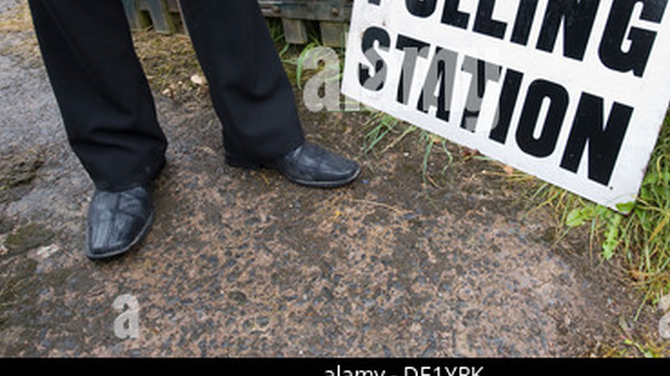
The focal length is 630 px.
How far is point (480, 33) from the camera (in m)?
1.373
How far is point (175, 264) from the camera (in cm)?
117.1
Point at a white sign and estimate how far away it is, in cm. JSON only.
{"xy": [532, 11], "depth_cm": 129.8}
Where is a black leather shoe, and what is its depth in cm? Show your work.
Pixel: (309, 168)
Edges: (227, 160), (360, 171)
Size in the image = √((360 - 227)² + (171 - 160)²) = 133 px
Actual size ≈ 27.9 cm
Depth = focal length · actual size / size in the image = 630 · 27.9 / 133 = 132.2 cm
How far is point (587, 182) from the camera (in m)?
1.240
